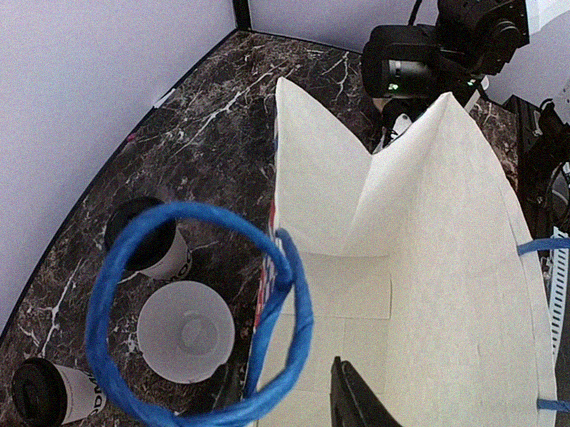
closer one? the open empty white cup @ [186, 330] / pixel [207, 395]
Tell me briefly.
Pixel [207, 395] is the nearer one.
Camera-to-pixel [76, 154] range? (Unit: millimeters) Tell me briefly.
About 457 millimetres from the camera.
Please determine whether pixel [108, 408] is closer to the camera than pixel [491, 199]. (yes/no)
no
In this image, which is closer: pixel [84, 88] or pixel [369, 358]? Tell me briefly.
Pixel [369, 358], by the look of it.
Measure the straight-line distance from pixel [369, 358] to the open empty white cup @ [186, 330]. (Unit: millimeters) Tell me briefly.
The distance is about 231 millimetres.
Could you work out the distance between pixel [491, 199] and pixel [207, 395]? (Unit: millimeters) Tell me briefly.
It comes to 175 millimetres.
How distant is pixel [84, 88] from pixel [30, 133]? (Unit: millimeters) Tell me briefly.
They're about 122 millimetres apart.
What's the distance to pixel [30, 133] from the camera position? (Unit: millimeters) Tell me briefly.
Maybe 356 millimetres.
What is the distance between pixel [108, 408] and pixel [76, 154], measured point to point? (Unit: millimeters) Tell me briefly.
roughly 419 millimetres
